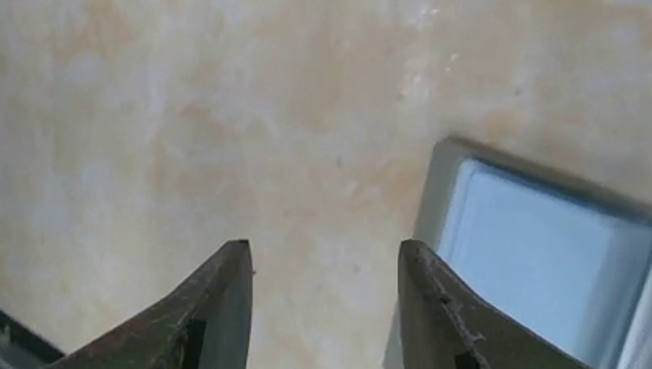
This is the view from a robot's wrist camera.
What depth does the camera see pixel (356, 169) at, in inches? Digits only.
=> 11.4
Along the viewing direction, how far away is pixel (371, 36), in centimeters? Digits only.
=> 27.4
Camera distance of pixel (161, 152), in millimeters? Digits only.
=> 359
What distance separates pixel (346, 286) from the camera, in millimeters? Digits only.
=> 304
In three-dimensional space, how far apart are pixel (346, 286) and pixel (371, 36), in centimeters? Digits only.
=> 10.7
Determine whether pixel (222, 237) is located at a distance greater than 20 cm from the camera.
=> Yes.
